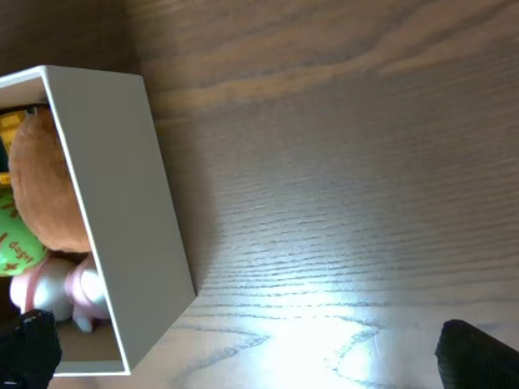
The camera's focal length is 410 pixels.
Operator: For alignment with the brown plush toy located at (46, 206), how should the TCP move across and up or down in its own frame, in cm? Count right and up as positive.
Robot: [-12.6, -3.9]
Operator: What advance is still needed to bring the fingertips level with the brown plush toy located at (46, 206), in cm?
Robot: 15.7
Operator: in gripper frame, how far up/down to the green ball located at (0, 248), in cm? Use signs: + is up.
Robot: -8.5
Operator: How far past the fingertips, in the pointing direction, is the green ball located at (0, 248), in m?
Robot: 0.181
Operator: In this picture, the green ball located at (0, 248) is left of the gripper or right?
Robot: left
